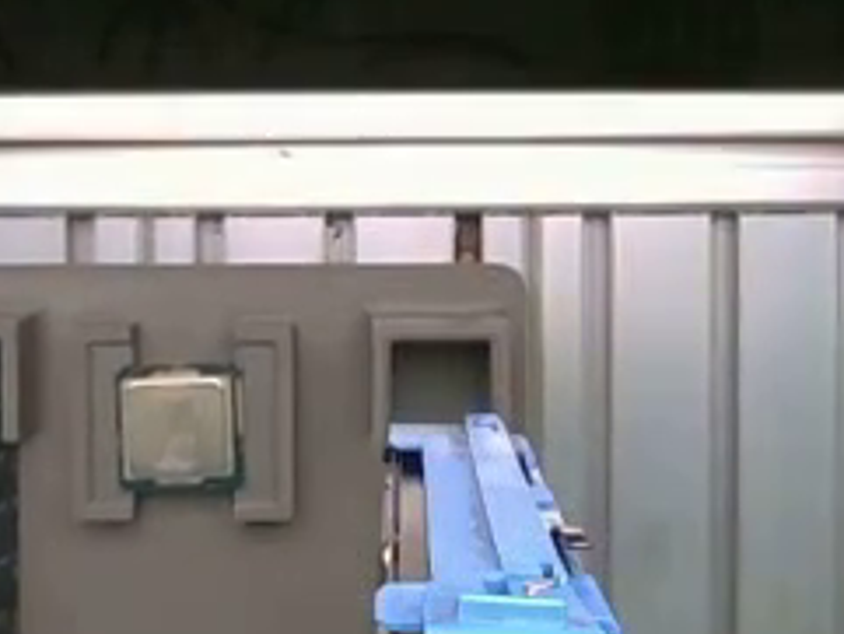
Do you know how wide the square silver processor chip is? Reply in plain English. My estimate is 3.5 centimetres.
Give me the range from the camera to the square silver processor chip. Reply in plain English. It's 40.9 centimetres away.
